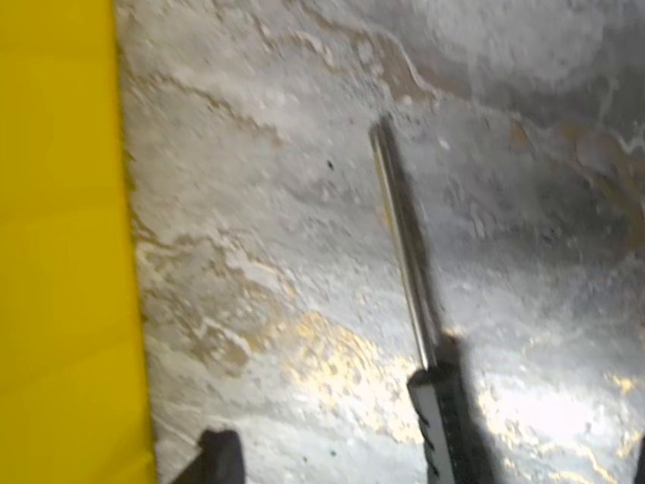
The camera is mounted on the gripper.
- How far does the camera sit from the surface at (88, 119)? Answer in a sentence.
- From the viewpoint of this photo, the surface at (88, 119) is 0.197 m away.
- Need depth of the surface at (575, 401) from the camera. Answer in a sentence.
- Measured from the camera, the surface at (575, 401) is 0.144 m away.
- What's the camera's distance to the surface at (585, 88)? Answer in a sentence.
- The surface at (585, 88) is at a depth of 0.128 m.
